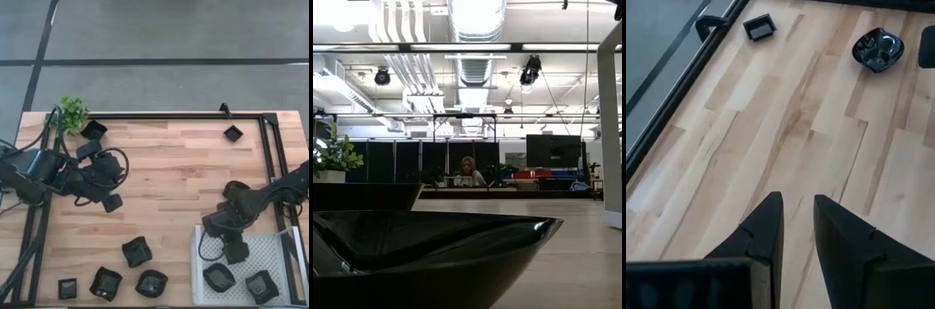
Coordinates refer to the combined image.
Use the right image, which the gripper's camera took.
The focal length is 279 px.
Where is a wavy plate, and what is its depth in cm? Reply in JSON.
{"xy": [878, 49], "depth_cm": 49.8}
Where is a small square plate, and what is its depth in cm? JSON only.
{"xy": [759, 27], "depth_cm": 60.3}
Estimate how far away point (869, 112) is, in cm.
47.1
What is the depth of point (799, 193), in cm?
43.2
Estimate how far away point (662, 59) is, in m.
1.986
